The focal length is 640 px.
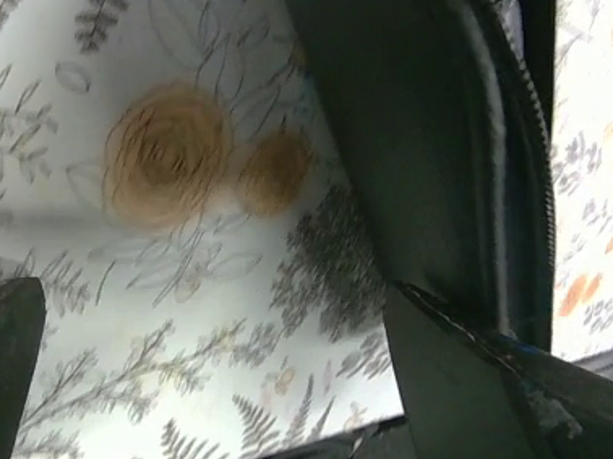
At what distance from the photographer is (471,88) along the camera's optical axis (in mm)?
118

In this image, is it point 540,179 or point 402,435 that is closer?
point 540,179

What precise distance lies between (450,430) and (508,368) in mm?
23

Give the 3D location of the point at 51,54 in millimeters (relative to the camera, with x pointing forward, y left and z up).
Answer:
(125, 52, 36)

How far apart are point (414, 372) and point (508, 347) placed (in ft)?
0.10

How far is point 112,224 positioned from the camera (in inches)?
6.07

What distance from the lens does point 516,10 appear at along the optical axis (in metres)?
0.23

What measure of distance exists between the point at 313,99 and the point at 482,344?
0.11 meters

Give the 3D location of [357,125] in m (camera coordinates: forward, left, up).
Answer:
(0.174, -0.013, 0.028)

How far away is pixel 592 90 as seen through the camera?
35.1cm

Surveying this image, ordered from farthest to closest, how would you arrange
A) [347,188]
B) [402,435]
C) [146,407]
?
[402,435], [347,188], [146,407]

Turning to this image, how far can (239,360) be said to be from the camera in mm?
218

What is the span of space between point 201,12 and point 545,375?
107mm

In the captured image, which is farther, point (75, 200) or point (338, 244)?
point (338, 244)

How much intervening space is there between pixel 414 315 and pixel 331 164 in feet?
0.29

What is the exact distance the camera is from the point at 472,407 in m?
0.10

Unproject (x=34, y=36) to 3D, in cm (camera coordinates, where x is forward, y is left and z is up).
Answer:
(12.0, 5.4, 3.9)

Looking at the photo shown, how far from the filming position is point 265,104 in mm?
177

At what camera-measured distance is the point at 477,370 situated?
10.2cm

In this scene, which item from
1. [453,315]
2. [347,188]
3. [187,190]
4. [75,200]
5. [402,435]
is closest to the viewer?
[453,315]

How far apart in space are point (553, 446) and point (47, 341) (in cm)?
11.9

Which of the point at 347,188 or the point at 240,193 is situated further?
the point at 347,188

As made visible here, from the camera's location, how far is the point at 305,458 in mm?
293
